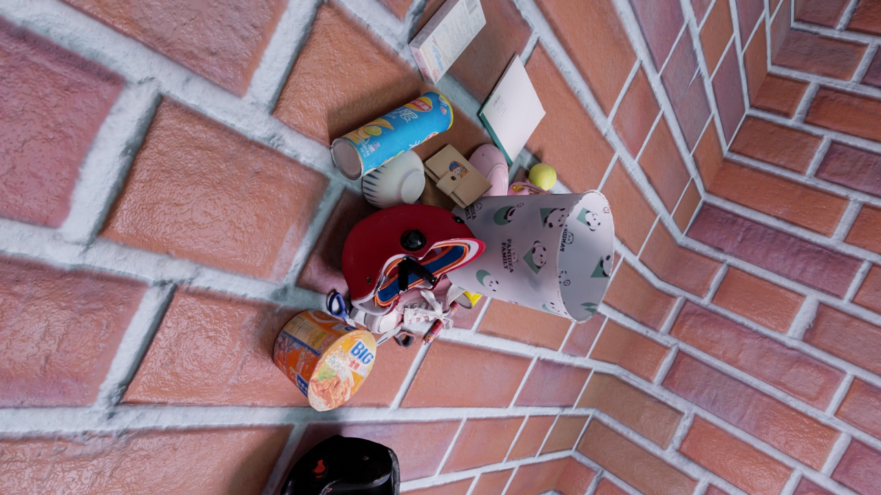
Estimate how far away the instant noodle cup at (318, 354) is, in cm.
106.0
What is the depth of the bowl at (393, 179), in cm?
106.9
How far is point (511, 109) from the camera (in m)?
1.310
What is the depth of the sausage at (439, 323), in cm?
144.1
